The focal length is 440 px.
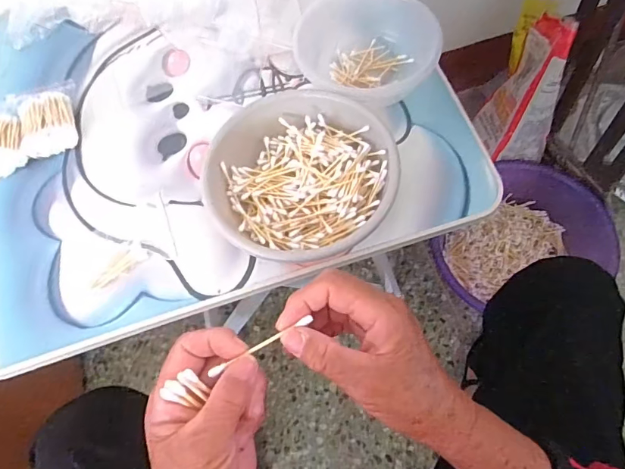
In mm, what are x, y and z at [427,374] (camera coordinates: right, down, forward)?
(67, 81, 250)

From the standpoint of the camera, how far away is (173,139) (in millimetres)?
555

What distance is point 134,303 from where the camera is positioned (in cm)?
47.3

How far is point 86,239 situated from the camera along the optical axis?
0.506 metres

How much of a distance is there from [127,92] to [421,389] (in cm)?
53.9

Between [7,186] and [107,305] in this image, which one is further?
[7,186]

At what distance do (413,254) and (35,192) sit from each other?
70.9cm

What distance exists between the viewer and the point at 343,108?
0.481 meters

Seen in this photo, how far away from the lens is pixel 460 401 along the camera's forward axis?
254 millimetres

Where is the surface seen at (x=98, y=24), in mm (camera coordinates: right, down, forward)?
(-301, -299, 666)

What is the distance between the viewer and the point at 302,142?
1.561ft

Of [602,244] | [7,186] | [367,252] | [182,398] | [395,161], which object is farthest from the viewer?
[602,244]

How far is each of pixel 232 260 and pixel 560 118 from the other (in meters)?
0.772

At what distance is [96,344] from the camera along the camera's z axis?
46.7 centimetres

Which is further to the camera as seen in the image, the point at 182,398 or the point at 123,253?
the point at 123,253

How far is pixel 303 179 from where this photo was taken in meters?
0.461

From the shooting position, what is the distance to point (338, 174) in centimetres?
45.6

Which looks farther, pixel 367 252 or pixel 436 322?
pixel 436 322

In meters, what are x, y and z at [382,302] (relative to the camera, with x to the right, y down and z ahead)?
(0.042, 0.040, 0.255)

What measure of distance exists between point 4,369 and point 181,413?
30.8 centimetres

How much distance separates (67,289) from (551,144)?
0.928 m

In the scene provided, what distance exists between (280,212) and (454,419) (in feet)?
0.887

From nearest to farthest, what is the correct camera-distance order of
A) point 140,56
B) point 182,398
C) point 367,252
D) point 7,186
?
point 182,398 < point 367,252 < point 7,186 < point 140,56
